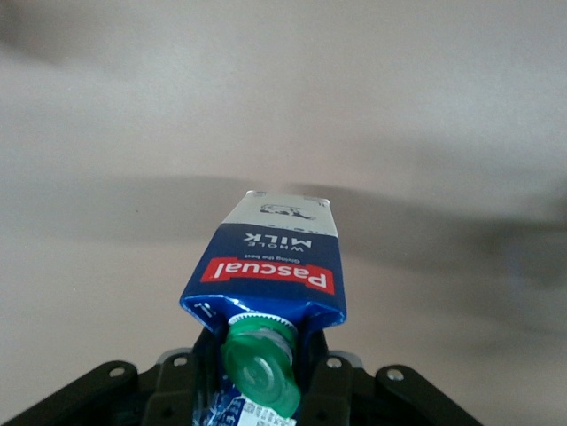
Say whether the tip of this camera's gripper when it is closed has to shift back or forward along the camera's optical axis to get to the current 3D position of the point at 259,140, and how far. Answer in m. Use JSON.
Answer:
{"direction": "forward", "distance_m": 0.250}

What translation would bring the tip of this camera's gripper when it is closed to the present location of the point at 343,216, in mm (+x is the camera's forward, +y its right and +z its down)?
(275, 83, -63)

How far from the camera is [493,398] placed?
0.52 metres

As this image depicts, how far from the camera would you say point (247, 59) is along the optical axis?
0.39 m

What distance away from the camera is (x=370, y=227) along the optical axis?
44.3 centimetres

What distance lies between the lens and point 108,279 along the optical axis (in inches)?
18.75

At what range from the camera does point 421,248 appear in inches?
17.72

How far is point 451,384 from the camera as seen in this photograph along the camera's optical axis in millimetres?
514

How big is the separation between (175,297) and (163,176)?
0.17m

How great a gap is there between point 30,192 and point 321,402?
1.627ft

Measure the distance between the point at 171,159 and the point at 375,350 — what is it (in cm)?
38.7

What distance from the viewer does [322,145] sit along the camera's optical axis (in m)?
0.41

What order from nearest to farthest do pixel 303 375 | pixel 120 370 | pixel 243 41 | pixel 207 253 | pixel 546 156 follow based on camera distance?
1. pixel 120 370
2. pixel 303 375
3. pixel 207 253
4. pixel 243 41
5. pixel 546 156

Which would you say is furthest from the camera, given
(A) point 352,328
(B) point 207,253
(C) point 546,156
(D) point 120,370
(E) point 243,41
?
(A) point 352,328

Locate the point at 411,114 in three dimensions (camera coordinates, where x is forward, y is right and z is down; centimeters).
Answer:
(40.0, 14.7, -12.0)

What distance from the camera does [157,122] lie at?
0.41 metres

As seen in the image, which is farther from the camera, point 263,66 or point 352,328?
point 352,328

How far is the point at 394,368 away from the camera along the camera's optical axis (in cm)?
11.0

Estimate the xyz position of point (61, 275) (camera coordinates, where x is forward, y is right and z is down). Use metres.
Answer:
(0.477, -0.315, 0.082)

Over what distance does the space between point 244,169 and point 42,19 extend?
277 mm

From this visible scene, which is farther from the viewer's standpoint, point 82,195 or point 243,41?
point 82,195

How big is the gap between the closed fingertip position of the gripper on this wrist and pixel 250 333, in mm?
41

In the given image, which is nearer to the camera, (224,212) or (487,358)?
(224,212)

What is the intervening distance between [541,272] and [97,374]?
1.745ft

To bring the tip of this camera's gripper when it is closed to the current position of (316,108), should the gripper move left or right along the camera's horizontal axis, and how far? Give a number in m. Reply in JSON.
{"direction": "right", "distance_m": 0.046}

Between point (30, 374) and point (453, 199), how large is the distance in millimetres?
670

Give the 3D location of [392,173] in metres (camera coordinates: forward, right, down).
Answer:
(0.421, 0.131, -0.053)
